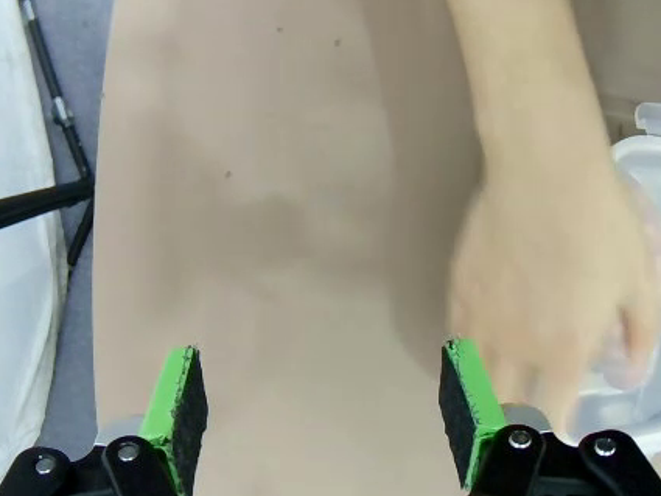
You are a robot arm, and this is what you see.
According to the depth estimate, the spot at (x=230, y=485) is 0.350 m from the camera.
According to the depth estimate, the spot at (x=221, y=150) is 0.310 m from the camera.
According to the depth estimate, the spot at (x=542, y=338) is 0.238 m from the camera.
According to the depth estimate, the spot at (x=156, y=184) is 0.310 m from the camera.
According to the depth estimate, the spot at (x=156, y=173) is 0.309 m from the camera.
